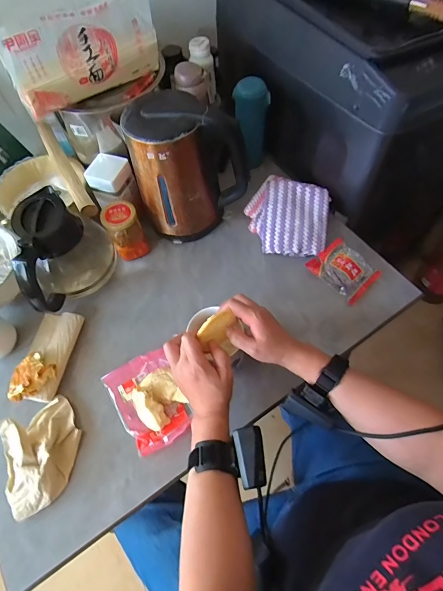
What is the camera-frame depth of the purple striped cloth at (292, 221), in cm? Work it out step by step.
Opposite edges: (244, 213), (329, 213)
Physical size across the view ~ 17.1 cm
Apparent size = 329 - 244 = 85 px
Focal length ~ 330 px
Depth = focal length * physical size / apparent size = 330 * 17.1 / 85 = 66.4 cm
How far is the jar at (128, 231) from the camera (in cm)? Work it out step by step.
Opposite edges: (113, 202), (135, 259)
Physical size across the view ~ 11.8 cm
Apparent size = sqrt((135 - 113)**2 + (259 - 202)**2) = 61 px
Depth = focal length * physical size / apparent size = 330 * 11.8 / 61 = 63.8 cm
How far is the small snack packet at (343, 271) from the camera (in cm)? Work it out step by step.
Opposite edges: (320, 252), (366, 291)
Physical size across the view ~ 11.3 cm
Apparent size = sqrt((366 - 320)**2 + (291 - 252)**2) = 60 px
Depth = focal length * physical size / apparent size = 330 * 11.3 / 60 = 62.2 cm
